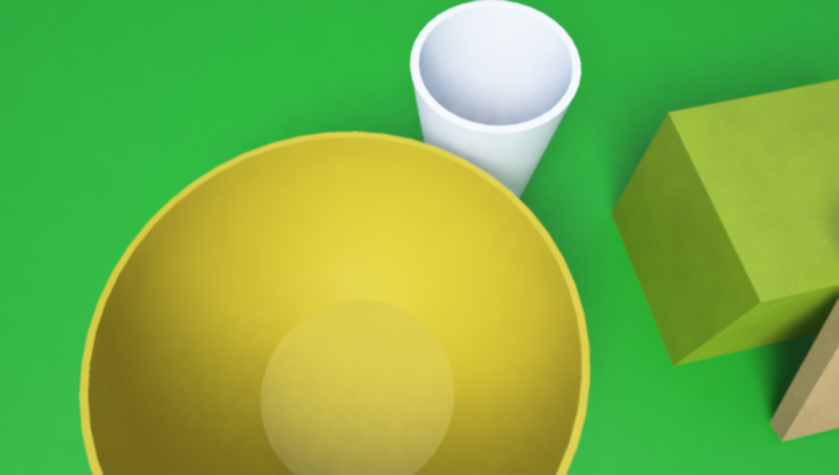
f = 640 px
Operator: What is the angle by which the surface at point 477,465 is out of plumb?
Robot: 40°
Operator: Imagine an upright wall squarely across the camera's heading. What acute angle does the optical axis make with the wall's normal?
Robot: 64°
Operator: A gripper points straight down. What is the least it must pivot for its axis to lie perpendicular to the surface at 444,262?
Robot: 56°
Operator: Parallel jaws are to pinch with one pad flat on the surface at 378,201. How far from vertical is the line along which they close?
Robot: 65°
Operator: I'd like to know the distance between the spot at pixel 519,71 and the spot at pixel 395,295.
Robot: 115 mm
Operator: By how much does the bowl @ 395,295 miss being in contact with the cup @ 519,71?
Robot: 8 mm
